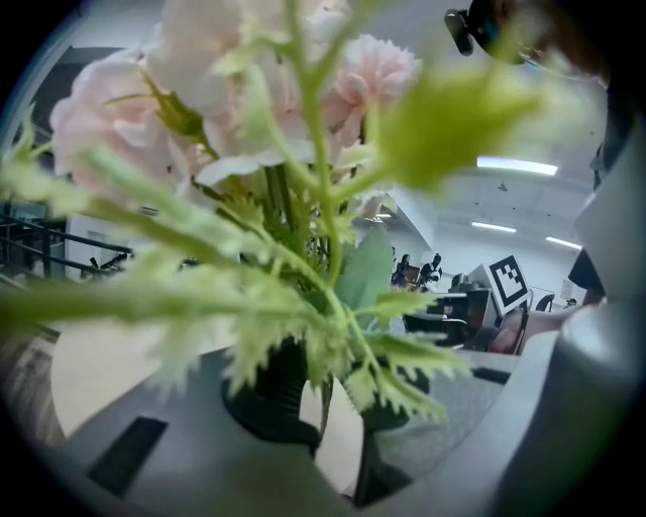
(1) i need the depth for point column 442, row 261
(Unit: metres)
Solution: 4.106 m.
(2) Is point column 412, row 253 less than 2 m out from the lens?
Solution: No.
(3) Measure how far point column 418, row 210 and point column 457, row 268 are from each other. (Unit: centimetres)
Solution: 257.0 cm.
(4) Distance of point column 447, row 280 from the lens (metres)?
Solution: 3.909 m.
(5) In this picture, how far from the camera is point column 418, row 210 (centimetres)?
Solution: 299.0 cm.
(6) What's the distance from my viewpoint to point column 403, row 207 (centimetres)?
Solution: 238.7 cm.
